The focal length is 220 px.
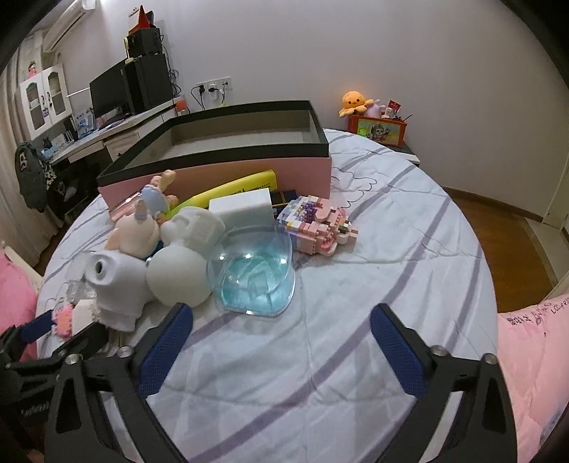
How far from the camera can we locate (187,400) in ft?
0.31

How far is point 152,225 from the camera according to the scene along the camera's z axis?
5.62 inches

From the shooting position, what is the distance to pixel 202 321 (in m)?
0.13

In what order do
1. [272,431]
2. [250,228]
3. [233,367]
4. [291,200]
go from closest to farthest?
[272,431] → [233,367] → [250,228] → [291,200]

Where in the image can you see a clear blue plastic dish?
(254, 274)

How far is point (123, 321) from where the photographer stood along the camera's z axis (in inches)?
4.56

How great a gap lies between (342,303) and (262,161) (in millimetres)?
134

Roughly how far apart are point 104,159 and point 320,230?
236.1cm

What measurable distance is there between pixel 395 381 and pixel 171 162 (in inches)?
9.89

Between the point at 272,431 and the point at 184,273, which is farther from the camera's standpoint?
the point at 184,273

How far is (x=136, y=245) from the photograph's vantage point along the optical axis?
13.6 cm

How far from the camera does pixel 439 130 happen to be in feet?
3.44

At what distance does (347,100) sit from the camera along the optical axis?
0.96 metres

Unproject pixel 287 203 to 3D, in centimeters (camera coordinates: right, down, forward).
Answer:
(0.6, -3.5, 19.1)

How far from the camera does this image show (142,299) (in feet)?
0.42

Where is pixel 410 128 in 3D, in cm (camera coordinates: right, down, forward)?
(85.6, -76.2, 110.9)

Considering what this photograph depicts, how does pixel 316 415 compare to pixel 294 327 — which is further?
pixel 294 327

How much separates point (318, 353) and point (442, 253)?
136mm
